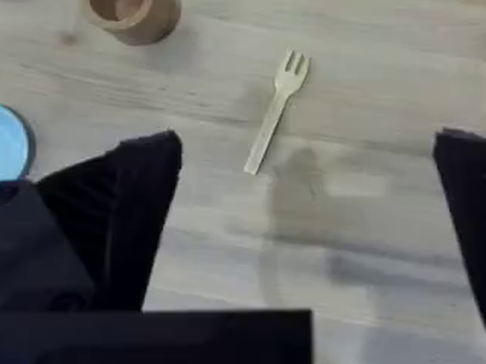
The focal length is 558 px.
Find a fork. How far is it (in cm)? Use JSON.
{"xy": [278, 110], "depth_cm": 47.7}
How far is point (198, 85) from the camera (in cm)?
48.4
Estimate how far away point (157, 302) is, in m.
0.47
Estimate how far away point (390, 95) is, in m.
0.48
